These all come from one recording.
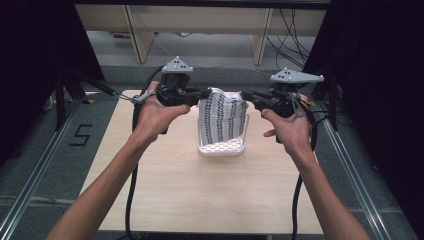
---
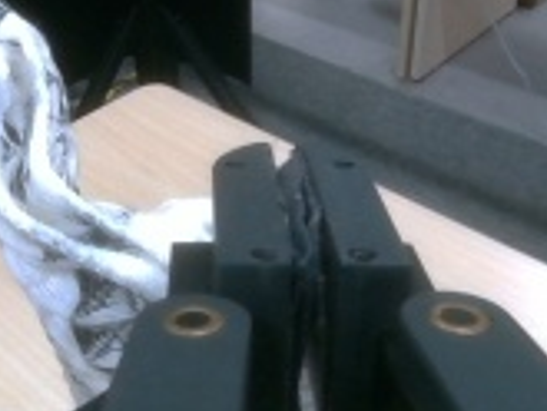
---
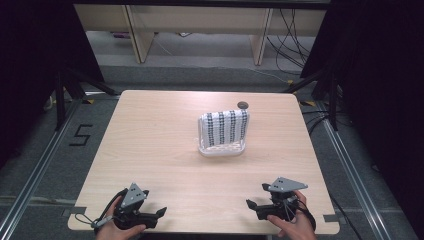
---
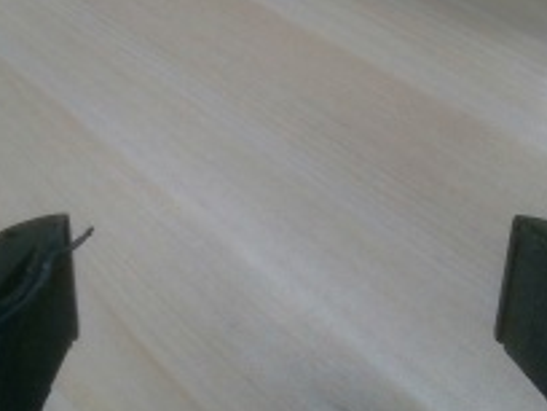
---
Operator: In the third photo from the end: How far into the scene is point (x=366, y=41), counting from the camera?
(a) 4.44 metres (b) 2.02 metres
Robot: (b) 2.02 metres
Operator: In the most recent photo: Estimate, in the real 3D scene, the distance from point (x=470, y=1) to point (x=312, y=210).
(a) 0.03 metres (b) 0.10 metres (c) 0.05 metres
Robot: (b) 0.10 metres
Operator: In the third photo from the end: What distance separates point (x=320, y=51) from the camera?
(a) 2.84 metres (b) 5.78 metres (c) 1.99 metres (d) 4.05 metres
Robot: (c) 1.99 metres
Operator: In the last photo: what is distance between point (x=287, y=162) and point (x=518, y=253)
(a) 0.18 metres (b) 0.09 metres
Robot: (b) 0.09 metres
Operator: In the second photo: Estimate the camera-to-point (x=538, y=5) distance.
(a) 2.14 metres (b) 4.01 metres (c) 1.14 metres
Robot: (a) 2.14 metres
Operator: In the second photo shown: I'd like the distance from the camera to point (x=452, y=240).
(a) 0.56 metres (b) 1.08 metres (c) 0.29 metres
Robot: (a) 0.56 metres
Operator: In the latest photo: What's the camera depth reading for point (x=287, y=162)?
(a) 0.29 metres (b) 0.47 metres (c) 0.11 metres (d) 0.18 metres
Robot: (d) 0.18 metres
